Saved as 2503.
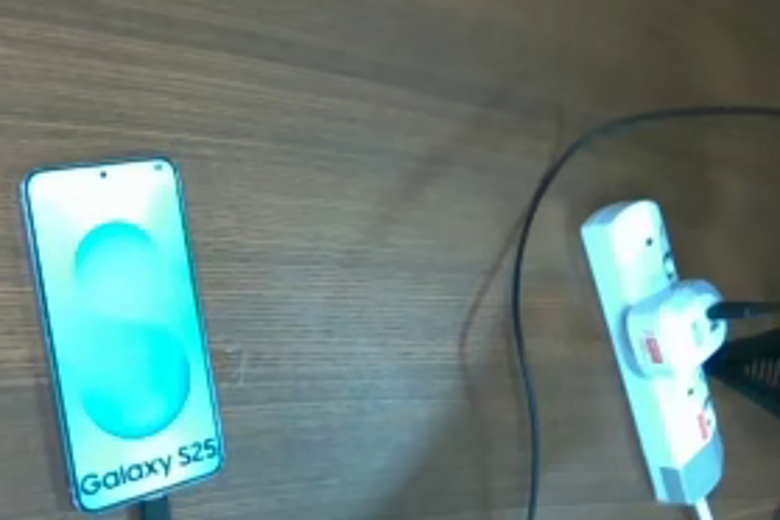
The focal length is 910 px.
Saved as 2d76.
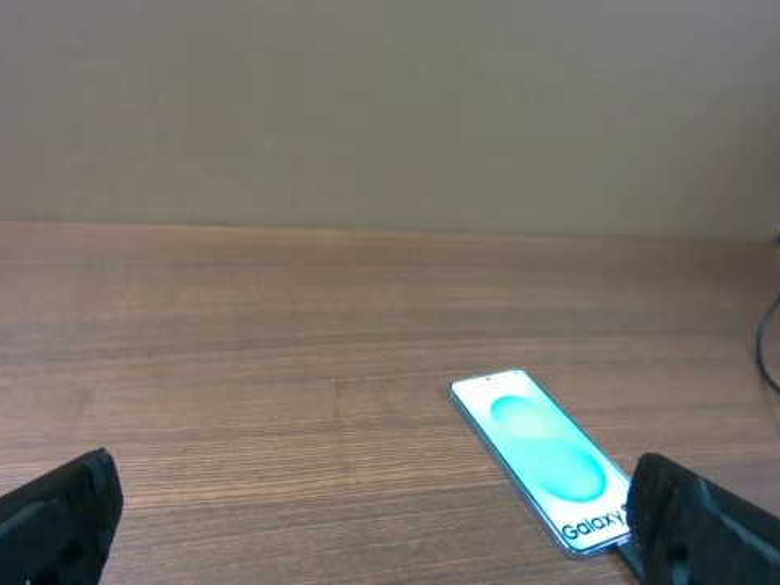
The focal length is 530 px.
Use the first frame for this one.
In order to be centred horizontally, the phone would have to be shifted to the right.
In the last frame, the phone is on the right.
